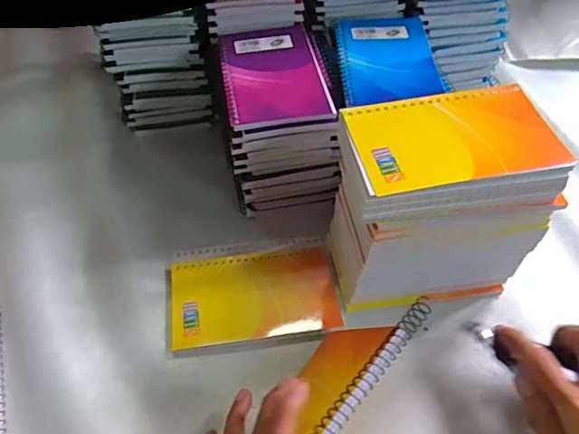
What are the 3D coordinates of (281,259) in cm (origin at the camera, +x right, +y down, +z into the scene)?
(-0.7, 3.6, 44.0)

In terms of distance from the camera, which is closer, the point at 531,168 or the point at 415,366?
the point at 531,168

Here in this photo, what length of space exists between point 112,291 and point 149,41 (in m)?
0.241

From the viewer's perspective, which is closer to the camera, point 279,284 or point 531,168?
point 531,168

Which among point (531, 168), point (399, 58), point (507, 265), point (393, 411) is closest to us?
point (531, 168)

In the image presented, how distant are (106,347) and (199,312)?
0.073 metres

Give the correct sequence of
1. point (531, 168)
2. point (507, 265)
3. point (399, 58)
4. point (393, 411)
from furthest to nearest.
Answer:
point (399, 58) → point (507, 265) → point (393, 411) → point (531, 168)

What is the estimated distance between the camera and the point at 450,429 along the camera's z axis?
1.157 ft

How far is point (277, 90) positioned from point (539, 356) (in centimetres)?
27.1

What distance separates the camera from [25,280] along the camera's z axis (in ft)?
1.381

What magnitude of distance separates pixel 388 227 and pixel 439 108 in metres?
0.090

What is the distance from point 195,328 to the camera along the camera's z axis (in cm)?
39.9

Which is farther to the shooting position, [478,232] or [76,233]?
[76,233]

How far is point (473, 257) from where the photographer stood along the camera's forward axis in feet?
1.279

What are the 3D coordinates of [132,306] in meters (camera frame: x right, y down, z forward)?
(-0.126, 0.072, 0.415)

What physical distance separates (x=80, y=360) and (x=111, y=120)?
0.285 meters

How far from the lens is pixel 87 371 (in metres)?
0.375

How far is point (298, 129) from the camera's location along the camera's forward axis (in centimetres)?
40.3

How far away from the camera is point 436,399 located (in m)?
0.364

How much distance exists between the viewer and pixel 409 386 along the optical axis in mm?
367

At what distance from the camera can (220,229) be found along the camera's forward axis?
47.4 cm

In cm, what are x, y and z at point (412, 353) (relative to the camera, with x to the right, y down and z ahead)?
(9.1, 10.2, 38.5)

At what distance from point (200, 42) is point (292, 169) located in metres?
0.169
